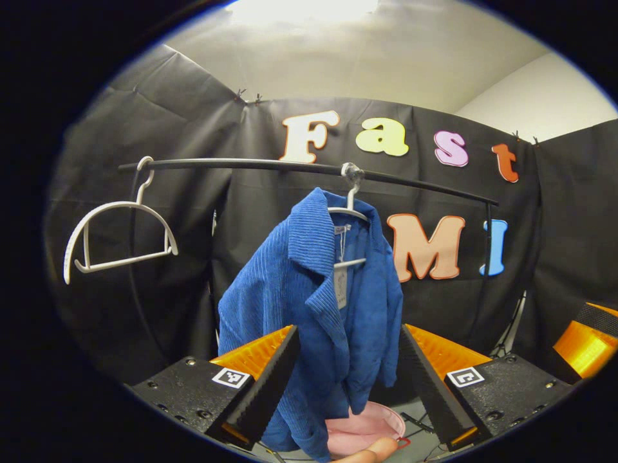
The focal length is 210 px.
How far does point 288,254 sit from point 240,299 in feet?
0.226

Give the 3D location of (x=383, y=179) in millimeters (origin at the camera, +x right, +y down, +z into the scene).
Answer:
(131, -107, 339)

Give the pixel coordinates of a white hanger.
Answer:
[348,213]

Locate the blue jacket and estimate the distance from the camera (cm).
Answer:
(318, 321), 20.3 cm

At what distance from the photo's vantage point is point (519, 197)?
570mm

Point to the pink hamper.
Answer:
[367, 428]

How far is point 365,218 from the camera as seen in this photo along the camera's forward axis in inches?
14.30

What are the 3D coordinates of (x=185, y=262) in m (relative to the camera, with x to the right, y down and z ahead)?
(-0.464, 0.125, 0.657)

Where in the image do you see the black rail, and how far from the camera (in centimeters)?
(228, 164), 28.4 centimeters

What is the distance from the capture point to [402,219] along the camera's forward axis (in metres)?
0.699

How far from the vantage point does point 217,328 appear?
0.753 m

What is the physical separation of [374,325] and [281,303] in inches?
10.85

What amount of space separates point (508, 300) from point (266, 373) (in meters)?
0.972

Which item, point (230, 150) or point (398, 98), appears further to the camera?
point (398, 98)

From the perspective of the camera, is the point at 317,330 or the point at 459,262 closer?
the point at 317,330

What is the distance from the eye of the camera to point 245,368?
0.079 meters

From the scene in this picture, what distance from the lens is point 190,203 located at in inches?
25.96

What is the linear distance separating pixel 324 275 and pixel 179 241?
0.639m

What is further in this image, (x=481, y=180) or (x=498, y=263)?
(x=481, y=180)

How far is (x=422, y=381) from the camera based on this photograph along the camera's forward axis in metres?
0.062

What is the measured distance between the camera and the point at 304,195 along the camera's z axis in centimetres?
79.4

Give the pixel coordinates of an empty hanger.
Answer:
[116, 237]
